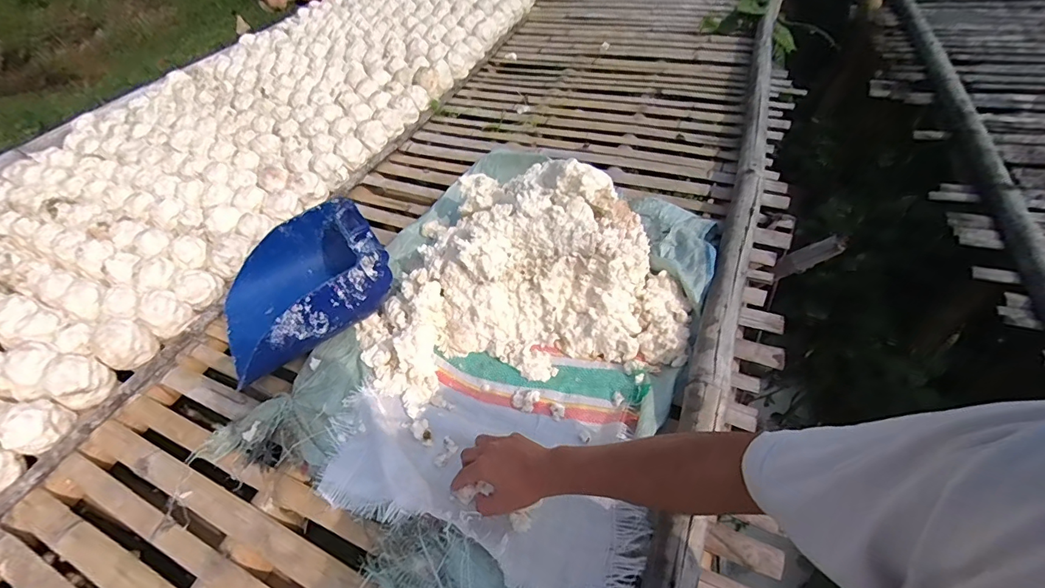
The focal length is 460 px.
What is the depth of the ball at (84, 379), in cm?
81.5
